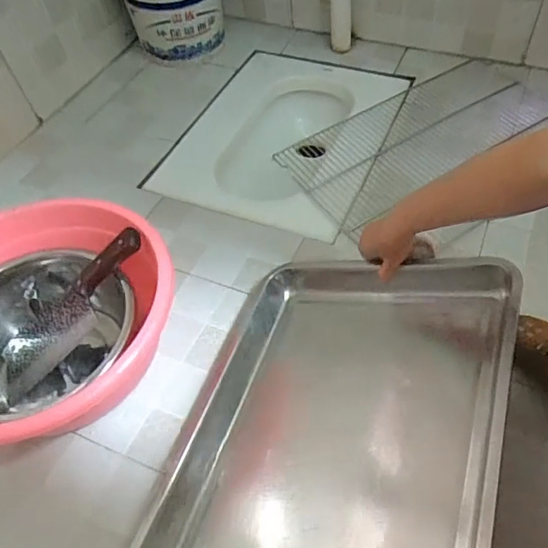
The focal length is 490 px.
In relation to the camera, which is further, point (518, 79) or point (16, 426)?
point (518, 79)

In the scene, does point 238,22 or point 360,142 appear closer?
point 360,142

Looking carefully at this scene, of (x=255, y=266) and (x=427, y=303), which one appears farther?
(x=255, y=266)

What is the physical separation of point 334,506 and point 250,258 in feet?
1.367

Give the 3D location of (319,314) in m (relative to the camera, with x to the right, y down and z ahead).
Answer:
(0.071, 0.061, 0.746)

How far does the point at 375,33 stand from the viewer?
128.1cm

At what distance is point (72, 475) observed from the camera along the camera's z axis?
2.180 feet

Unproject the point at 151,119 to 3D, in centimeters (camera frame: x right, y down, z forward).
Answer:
(-29.0, -37.2, 121.1)

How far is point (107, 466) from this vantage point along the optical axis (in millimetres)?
676

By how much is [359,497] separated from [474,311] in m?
0.281

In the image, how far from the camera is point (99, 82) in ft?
3.904

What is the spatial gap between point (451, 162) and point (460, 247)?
27.2cm

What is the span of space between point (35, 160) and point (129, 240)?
1.792 feet

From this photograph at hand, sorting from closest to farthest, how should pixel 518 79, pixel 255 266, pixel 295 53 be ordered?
pixel 255 266
pixel 518 79
pixel 295 53

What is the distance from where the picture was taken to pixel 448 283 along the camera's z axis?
650 millimetres

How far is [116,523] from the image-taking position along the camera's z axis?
2.090 ft

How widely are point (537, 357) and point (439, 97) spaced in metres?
0.682

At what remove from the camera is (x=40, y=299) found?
76.8 centimetres

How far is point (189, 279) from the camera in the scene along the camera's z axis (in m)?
0.841

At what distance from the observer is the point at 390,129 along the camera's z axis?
1.047m

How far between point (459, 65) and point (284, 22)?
51.9 cm

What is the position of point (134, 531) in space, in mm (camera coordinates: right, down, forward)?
(-171, 320, 633)

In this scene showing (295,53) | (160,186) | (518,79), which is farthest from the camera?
(295,53)
